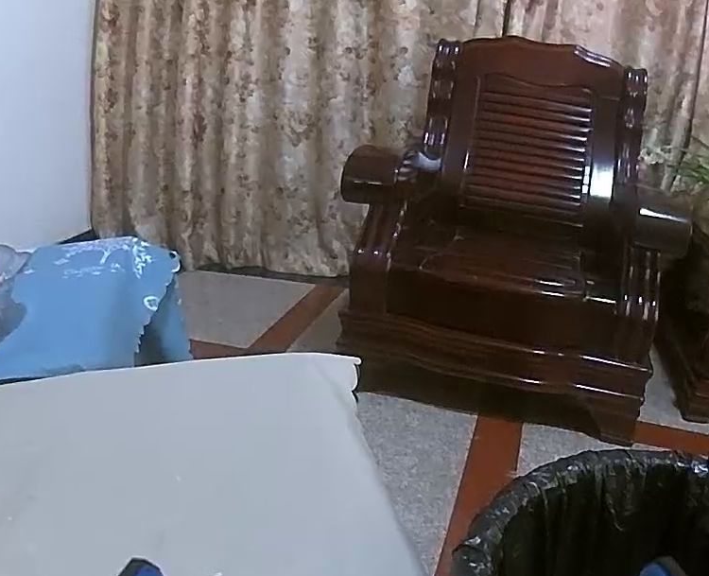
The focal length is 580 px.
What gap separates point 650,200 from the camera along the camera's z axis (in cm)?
122.8

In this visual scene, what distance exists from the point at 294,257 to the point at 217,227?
14.31 inches

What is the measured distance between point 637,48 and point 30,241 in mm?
2440

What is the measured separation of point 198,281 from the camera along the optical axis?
7.730ft

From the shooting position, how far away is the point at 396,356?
4.829 ft

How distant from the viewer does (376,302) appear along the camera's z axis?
145.3 cm

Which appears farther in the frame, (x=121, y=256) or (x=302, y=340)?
(x=302, y=340)

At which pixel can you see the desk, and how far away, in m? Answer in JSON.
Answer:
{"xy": [68, 545], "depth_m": 0.362}

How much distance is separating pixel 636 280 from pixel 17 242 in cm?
222.2

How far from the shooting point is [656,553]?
16.44 inches

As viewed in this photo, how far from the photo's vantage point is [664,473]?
0.418m

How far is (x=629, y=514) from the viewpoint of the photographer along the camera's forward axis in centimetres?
41.6

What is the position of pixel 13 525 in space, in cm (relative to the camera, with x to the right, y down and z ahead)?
(-27.5, 17.0, 37.6)

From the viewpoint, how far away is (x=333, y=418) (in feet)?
1.762

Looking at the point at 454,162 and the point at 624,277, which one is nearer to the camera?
the point at 624,277

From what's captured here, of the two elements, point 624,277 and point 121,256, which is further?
point 624,277

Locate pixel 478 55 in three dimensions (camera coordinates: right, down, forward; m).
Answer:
(0.396, -0.803, 1.837)

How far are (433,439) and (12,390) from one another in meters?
1.002
